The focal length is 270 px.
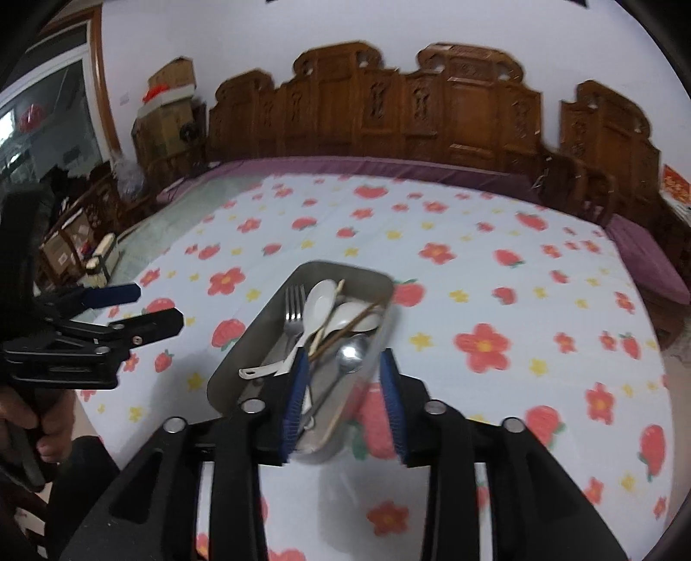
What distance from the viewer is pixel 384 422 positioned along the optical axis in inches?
8.81

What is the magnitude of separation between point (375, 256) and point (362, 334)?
6.33 inches

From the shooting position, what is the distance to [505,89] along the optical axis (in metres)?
0.774

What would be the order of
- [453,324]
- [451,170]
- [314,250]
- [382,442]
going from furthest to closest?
[451,170]
[314,250]
[453,324]
[382,442]

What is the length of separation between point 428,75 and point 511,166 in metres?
0.586

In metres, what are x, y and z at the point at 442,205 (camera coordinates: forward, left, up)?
(0.526, -0.213, 0.186)

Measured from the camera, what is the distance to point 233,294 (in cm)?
37.7

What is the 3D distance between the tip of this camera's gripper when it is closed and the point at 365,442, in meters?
0.130

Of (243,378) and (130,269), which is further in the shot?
(130,269)

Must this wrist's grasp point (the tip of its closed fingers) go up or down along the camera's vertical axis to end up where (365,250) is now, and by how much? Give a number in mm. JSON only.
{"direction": "up", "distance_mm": 103}

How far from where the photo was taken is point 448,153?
1.058m

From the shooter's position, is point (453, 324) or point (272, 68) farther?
point (272, 68)

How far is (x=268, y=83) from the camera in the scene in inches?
47.94

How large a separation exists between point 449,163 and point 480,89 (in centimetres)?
42.7

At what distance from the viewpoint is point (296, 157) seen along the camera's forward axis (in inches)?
53.82

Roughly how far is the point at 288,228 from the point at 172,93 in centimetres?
182.8

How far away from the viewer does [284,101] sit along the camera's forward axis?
4.102 ft

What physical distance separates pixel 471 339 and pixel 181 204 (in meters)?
0.926

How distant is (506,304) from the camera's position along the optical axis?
0.309 metres

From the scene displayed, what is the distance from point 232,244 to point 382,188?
0.371 metres

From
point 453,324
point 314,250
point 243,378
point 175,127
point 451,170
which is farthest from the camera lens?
point 175,127

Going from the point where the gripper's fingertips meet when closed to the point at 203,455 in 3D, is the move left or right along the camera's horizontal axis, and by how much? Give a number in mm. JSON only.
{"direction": "left", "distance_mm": 46}

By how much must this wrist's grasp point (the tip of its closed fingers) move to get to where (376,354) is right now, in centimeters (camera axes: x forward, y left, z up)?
(12.2, -3.0, -2.4)

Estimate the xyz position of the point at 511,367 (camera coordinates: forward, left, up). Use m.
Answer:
(0.242, -0.184, -0.084)

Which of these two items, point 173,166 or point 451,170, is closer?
point 451,170

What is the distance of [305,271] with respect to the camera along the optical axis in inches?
12.68

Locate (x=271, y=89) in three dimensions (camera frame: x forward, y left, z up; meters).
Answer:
(1.234, 0.440, 1.232)
